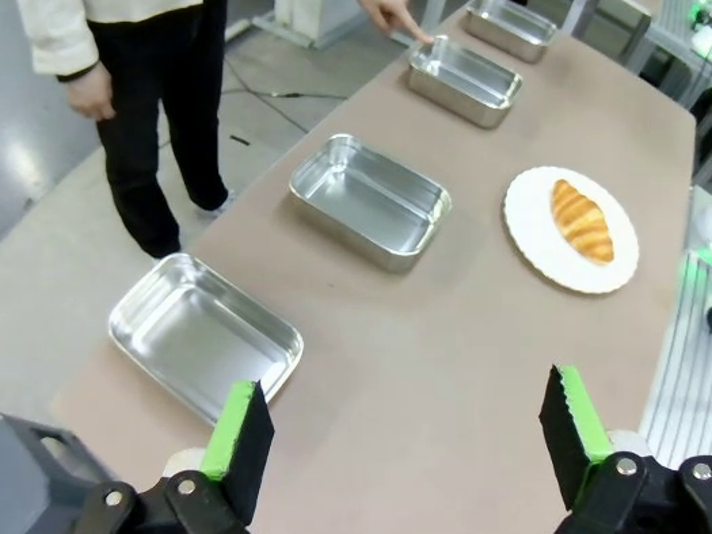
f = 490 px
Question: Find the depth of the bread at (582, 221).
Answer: I'd estimate 64.3 centimeters.

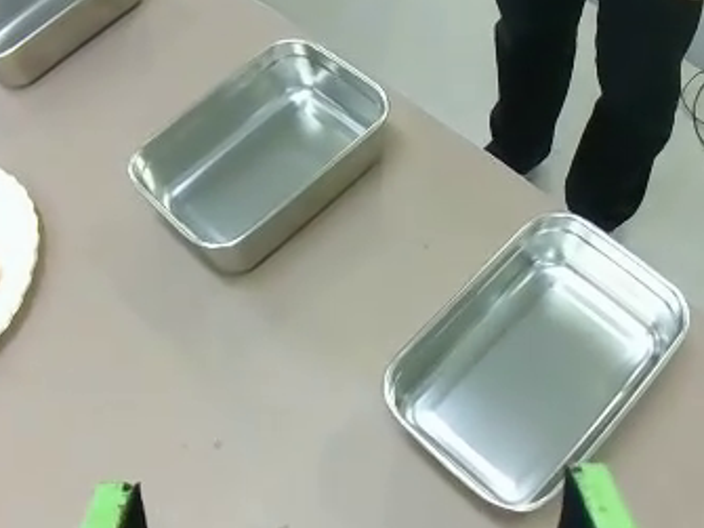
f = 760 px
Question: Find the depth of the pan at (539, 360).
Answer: I'd estimate 50.7 centimeters.

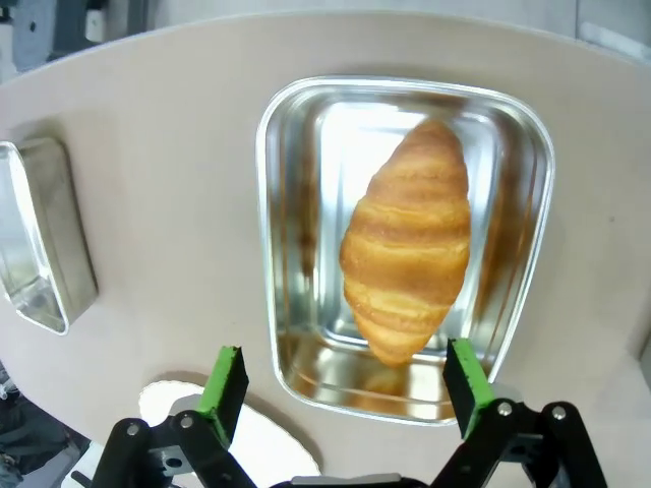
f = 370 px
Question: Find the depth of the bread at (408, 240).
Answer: I'd estimate 16.7 centimeters.

